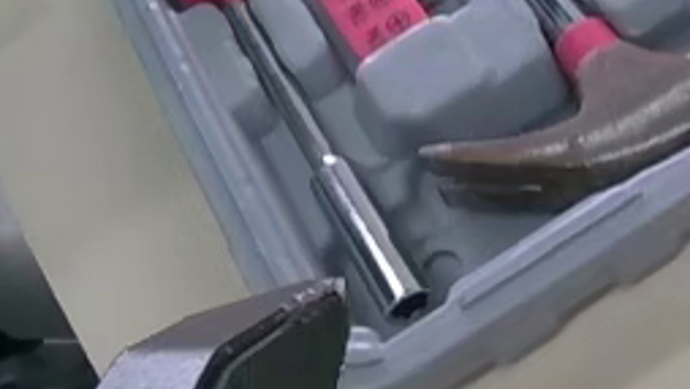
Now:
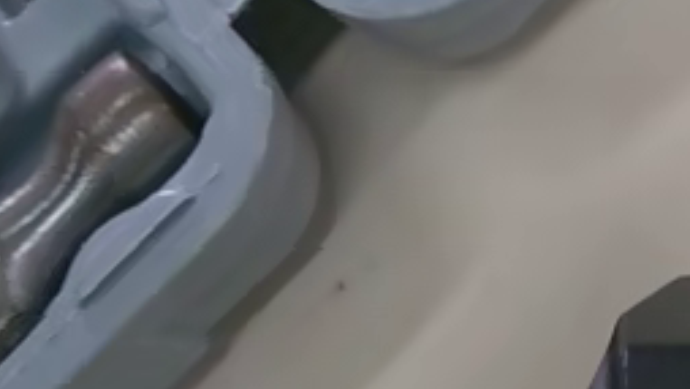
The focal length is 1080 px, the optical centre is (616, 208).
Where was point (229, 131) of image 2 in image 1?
out of view
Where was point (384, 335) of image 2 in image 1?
out of view
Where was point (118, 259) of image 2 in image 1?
out of view
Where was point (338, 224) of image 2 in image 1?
out of view
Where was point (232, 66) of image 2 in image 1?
out of view
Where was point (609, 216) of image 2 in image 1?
out of view
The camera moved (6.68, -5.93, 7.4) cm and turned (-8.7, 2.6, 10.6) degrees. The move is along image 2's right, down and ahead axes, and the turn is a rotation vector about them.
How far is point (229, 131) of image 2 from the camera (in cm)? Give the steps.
In image 1: out of view, so can't triangulate
Depth by eye ≈ 11.2 cm
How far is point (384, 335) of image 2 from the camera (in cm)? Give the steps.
In image 1: out of view, so can't triangulate
Depth by eye ≈ 11.8 cm
